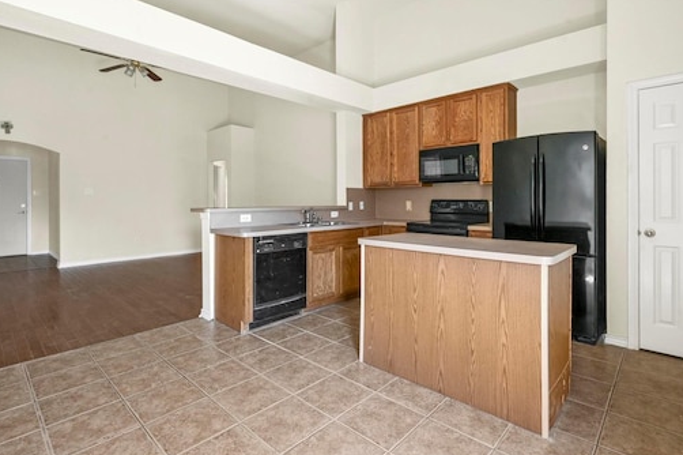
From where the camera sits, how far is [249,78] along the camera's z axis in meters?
3.69

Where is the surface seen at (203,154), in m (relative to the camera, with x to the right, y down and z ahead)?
(-3.17, -1.70, 8.49)

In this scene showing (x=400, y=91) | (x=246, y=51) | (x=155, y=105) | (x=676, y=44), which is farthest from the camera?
(x=155, y=105)

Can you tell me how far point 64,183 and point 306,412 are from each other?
6725 mm

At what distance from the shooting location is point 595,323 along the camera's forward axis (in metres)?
3.01

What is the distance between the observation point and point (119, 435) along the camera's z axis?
6.38 ft

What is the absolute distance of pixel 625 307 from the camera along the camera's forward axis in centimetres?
300

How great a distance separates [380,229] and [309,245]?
4.30 feet

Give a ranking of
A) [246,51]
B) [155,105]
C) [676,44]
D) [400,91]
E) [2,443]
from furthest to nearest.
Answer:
[155,105]
[400,91]
[246,51]
[676,44]
[2,443]

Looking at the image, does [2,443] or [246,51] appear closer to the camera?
[2,443]

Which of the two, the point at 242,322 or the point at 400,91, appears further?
the point at 400,91

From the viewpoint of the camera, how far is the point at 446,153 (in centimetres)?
428

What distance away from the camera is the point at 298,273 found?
3800mm

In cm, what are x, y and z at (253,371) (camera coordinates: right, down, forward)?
(-62, 102, 266)

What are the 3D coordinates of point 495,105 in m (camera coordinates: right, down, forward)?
(1.67, -1.32, 3.86)

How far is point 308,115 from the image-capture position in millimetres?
6394

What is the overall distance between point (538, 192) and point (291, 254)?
2370 mm

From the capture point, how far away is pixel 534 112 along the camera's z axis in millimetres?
3931

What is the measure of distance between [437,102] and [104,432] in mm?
4262

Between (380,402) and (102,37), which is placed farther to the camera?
(102,37)

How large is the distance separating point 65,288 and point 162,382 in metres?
3.68

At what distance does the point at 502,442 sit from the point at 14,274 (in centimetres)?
739

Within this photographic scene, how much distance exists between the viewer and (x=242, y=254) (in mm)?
3370
